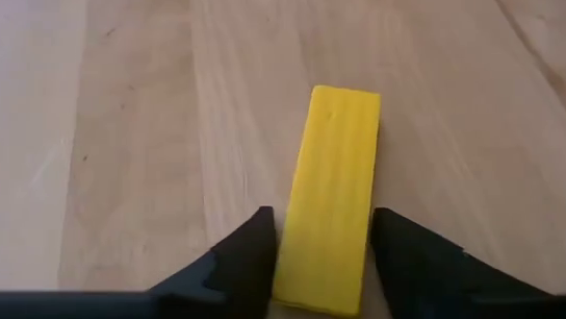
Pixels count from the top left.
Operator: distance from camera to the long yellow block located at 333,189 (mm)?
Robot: That's 95 mm.
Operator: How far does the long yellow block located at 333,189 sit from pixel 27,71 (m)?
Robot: My estimate is 0.133 m.
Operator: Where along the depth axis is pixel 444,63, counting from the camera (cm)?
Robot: It's roughly 13.0 cm from the lens.
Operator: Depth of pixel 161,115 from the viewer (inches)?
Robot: Somewhere near 5.0 in.
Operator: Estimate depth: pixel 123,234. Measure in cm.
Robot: That's 10.7 cm.
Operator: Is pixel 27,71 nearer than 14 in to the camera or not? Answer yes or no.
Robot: yes
